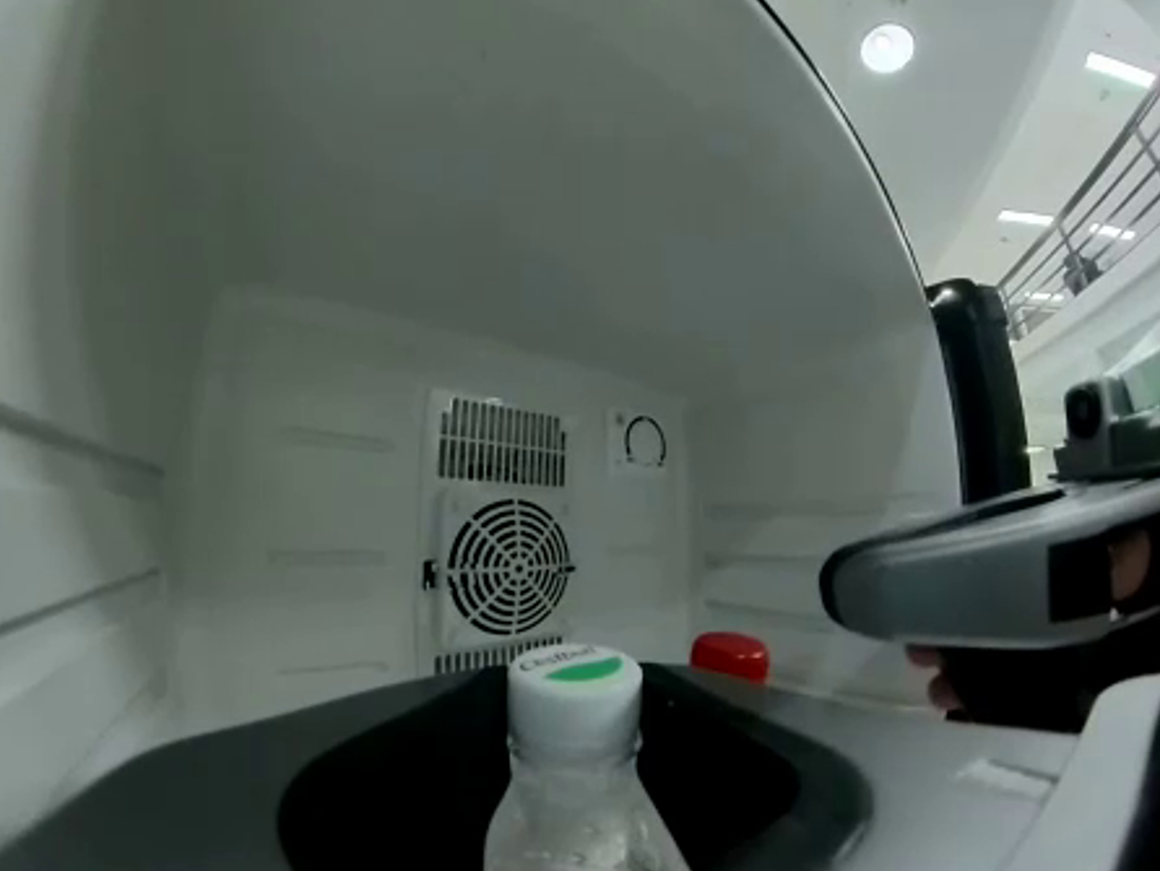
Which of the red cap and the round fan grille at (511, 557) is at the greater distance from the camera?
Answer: the round fan grille
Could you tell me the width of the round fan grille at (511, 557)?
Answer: 3.0 inches
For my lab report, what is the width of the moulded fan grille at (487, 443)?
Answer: 1.8 inches
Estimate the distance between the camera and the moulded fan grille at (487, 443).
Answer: 8.8 inches
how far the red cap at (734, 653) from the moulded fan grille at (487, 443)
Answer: 6.5 inches
